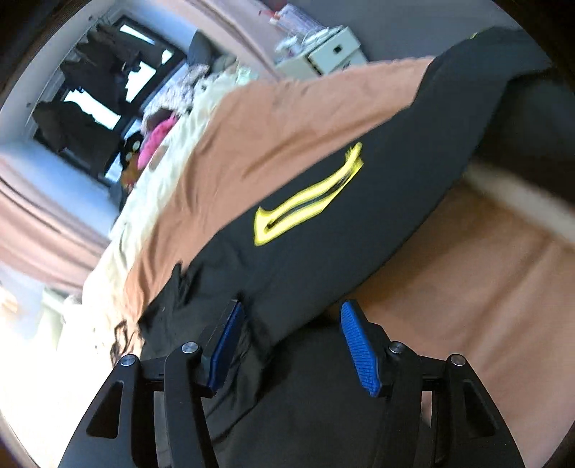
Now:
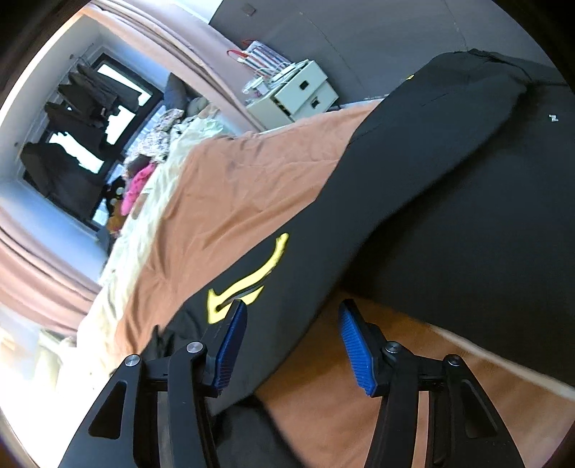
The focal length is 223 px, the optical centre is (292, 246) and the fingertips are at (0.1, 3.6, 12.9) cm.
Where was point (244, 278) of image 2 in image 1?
[305, 191]
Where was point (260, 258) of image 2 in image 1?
[325, 171]
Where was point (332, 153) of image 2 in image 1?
[396, 88]
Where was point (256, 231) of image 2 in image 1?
[315, 151]
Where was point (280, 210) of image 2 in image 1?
[345, 131]
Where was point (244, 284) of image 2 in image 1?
[304, 196]
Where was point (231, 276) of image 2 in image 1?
[286, 193]
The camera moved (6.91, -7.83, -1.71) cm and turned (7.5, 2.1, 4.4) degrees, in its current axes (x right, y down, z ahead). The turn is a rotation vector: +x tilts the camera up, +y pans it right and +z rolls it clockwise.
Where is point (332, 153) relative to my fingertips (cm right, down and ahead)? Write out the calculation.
Match in image 1: (396, 88)
Lens distortion: too large to triangulate
Estimated depth: about 31.1 cm
Right of the camera: about 6.0 cm
Down from the camera: about -14.1 cm
From the fingertips = (right, down, depth) - fingertips = (6.0, -14.1, 31.1) - (0.1, 3.6, 12.9) = (5.9, -17.7, 18.2) cm
Would the fingertips close on that exact spot? no
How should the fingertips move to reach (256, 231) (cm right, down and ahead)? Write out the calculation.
Match in image 1: (315, 151)
Lens distortion: too large to triangulate
Estimated depth: about 34.7 cm
Right of the camera = (x - centre x) * depth / focal length = (256 - 292) * 34.7 / 223 = -5.6 cm
Down from the camera = (y - centre y) * depth / focal length = (231 - 246) * 34.7 / 223 = -2.3 cm
From the fingertips = (right, down, depth) - fingertips = (-5.6, -2.3, 34.7) - (0.1, 3.6, 12.9) = (-5.7, -5.9, 21.8) cm
Would the fingertips close on that exact spot? no
